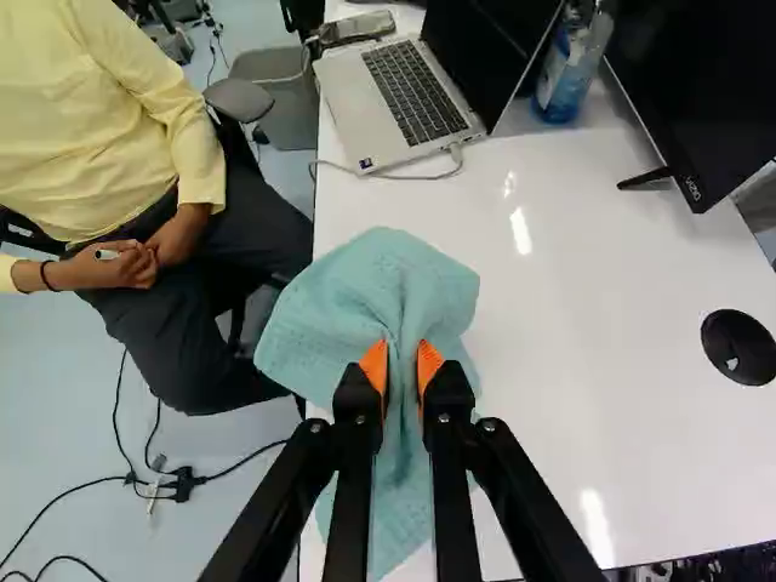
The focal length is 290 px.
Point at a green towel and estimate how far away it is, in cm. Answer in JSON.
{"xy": [330, 327], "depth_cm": 20.1}
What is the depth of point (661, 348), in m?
0.322
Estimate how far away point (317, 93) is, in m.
1.377
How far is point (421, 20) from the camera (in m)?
0.607
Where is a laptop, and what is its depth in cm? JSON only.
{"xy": [408, 97], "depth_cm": 50.2}
